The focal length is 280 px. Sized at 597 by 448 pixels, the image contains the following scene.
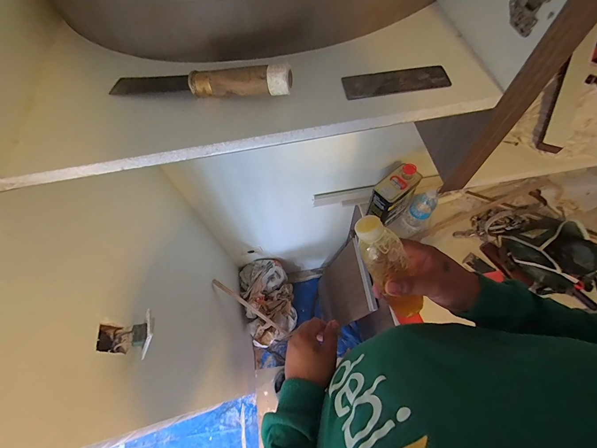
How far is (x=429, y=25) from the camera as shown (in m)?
0.408

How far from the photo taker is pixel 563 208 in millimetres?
1128

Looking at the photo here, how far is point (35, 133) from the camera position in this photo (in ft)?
1.188

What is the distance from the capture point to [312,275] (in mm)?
2002

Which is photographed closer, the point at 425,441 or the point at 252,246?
the point at 425,441

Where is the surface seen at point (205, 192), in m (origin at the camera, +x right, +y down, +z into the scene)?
(-0.351, -0.120, 1.067)

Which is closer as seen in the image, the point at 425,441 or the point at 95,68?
the point at 425,441

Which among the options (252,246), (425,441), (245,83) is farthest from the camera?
(252,246)

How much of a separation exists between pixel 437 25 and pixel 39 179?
56.9 centimetres

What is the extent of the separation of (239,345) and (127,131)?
1379 millimetres

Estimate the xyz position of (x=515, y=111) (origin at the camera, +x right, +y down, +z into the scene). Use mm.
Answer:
(275, -143, 357)

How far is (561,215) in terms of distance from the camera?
3.698 feet

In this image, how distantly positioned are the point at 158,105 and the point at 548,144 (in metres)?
0.660

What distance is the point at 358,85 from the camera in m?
0.368

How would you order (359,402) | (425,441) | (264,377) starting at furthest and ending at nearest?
(264,377) → (359,402) → (425,441)

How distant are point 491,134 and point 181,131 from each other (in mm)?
431

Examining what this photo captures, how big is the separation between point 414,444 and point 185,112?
16.29 inches

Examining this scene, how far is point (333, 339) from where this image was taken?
442 millimetres

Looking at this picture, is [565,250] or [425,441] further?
[565,250]

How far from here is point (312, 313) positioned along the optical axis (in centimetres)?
193.1

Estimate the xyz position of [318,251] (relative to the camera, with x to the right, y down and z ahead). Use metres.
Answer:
(0.127, 0.170, 1.767)

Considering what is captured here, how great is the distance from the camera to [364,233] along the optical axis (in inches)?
12.70

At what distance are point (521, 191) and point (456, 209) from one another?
265mm
